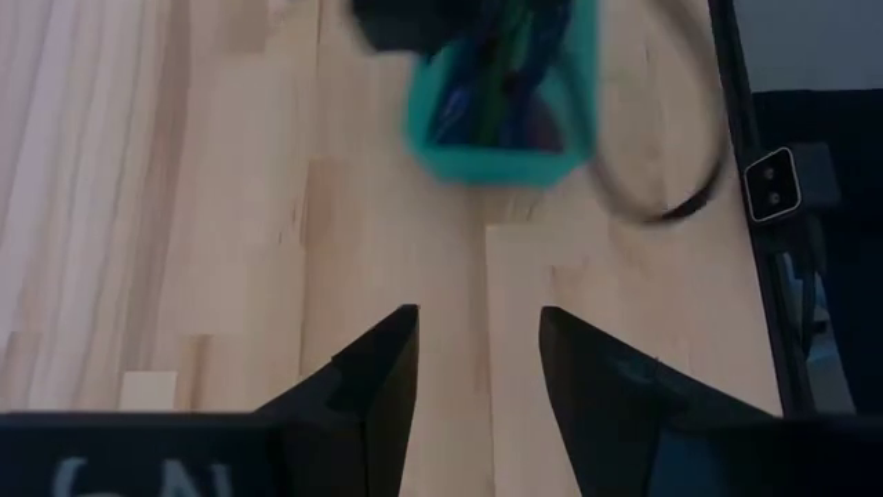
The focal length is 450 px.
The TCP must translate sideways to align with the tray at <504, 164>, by 3.6 cm to the right.
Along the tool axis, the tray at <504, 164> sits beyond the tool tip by 26.0 cm.
